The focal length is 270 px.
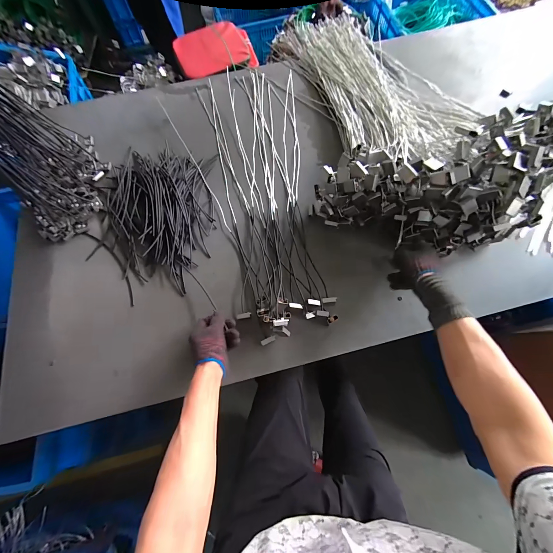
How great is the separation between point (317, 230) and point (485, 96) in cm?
80.8

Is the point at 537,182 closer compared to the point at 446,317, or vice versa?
the point at 446,317

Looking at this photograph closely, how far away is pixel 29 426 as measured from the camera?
22.42 inches

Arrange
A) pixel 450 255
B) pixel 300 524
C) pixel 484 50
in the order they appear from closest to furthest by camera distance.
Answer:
pixel 300 524
pixel 450 255
pixel 484 50

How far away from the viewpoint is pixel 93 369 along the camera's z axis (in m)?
0.638

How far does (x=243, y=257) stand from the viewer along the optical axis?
26.82 inches

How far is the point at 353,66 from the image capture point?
2.908 ft

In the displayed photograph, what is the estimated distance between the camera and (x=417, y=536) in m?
0.323

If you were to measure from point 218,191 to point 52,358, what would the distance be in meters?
0.580

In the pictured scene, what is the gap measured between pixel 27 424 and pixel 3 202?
819 mm

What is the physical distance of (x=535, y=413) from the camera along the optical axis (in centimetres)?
32.5

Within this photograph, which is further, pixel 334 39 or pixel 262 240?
pixel 334 39

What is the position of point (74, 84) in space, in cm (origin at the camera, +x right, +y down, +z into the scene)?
(-95.7, -91.0, 127.9)

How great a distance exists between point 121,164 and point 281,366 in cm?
73.6

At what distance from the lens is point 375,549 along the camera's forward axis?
31.1 cm

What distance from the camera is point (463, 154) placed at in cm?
51.5

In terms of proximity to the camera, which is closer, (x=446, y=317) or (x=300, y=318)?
(x=446, y=317)

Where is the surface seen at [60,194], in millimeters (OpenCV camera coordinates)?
(-571, -217, 714)

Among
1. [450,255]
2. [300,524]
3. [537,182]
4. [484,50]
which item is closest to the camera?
[300,524]

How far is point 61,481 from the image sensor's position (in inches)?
36.99

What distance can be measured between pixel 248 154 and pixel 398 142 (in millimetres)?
409

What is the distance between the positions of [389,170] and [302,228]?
0.241 m

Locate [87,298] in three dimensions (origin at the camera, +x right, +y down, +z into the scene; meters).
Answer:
(-0.473, 0.054, 0.674)
